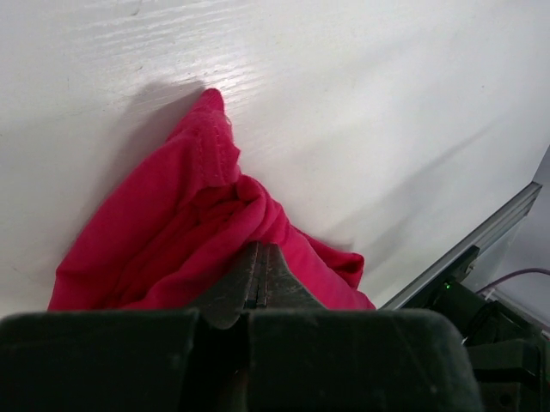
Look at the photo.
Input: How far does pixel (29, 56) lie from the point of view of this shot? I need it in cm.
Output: 9.3 cm
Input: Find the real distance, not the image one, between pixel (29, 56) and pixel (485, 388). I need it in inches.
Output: 10.4 in
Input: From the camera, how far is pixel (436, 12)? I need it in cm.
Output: 19.0 cm
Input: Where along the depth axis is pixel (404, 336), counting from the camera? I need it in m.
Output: 0.032 m
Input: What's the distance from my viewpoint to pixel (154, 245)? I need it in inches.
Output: 5.2 in
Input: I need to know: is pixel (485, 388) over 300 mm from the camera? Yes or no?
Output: No
